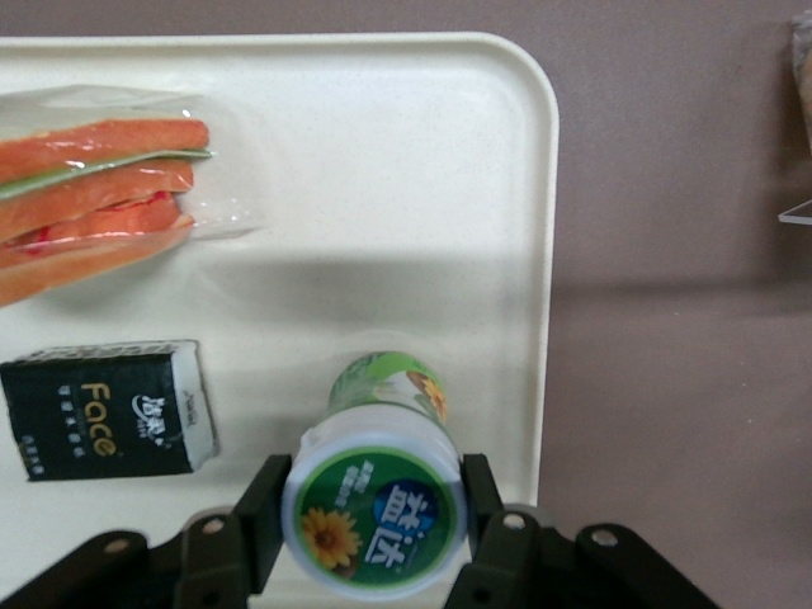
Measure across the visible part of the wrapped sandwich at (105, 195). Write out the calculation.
True size ≈ 5.5 cm
Endpoints: (105, 107), (105, 270)
Size in the image = 270 - 107 = 163 px
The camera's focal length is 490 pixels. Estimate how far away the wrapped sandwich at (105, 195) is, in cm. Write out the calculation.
Distance = focal length · true size / size in the image = 490 · 5.5 / 163 = 16.5 cm
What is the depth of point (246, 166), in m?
0.202
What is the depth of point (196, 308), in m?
0.215
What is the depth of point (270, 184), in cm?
20.3
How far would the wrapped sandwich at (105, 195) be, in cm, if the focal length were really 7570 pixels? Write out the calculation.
Distance = focal length · true size / size in the image = 7570 · 5.5 / 163 = 255.4 cm
